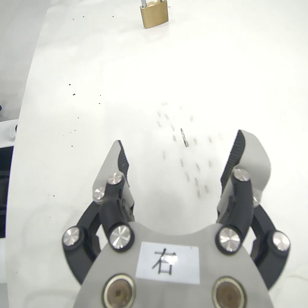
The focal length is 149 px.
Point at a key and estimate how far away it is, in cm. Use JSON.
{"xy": [184, 137], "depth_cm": 17.1}
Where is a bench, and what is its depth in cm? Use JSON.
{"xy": [247, 59], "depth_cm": 20.6}
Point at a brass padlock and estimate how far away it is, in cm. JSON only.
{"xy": [154, 9], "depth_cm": 22.8}
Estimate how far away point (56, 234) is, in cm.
14.9
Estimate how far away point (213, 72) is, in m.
0.20
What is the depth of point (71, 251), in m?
0.06
